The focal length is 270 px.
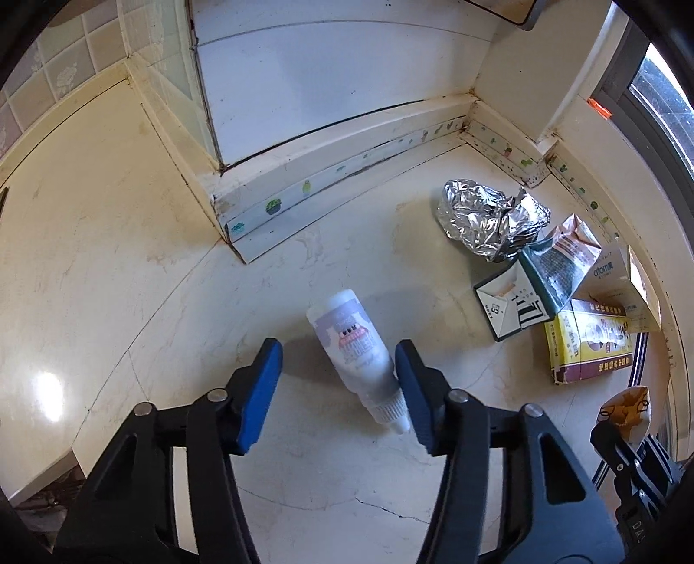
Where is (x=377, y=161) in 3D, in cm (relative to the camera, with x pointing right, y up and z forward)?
(2.6, 8.2, 18.1)

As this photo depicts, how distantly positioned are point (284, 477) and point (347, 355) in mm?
69

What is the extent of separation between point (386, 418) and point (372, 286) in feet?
0.235

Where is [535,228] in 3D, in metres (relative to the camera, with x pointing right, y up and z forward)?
(0.121, 0.029, 0.133)

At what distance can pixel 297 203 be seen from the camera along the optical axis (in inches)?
6.31

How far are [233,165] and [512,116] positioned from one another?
26.9 centimetres

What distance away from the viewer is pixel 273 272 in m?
0.144

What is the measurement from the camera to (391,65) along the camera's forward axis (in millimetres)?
122

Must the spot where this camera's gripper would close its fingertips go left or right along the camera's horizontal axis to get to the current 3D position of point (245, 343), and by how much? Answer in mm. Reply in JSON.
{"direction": "left", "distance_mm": 47}

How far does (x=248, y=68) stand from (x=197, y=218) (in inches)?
4.03

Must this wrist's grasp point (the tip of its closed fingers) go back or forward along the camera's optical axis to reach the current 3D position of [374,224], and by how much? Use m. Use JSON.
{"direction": "forward", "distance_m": 0.038}

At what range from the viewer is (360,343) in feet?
0.340

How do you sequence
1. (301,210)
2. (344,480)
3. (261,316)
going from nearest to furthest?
1. (344,480)
2. (261,316)
3. (301,210)

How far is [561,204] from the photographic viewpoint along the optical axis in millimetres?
231

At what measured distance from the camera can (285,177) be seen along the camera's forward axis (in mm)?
136

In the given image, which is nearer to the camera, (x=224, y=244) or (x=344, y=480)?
(x=344, y=480)

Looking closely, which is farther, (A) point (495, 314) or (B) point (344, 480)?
(A) point (495, 314)

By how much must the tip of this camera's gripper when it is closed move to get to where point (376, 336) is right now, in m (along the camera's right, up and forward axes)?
(0.015, 0.009, -0.022)

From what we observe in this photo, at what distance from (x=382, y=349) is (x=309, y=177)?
0.336 ft

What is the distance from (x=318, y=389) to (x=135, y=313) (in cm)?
11.1

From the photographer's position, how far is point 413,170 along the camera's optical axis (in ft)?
0.656

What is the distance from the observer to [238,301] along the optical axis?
13.4 centimetres

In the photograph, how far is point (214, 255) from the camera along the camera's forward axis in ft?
0.470

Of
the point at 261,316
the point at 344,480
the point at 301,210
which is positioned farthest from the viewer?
the point at 301,210

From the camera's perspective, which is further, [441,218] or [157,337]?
[441,218]

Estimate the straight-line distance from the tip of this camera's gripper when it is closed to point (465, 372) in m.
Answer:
0.072

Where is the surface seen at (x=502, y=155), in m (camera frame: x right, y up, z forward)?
(0.171, 0.126, 0.226)
